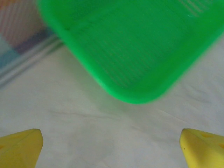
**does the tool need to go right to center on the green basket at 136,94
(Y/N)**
Y.

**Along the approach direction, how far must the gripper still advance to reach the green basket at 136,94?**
The green basket at 136,94: 101 mm.

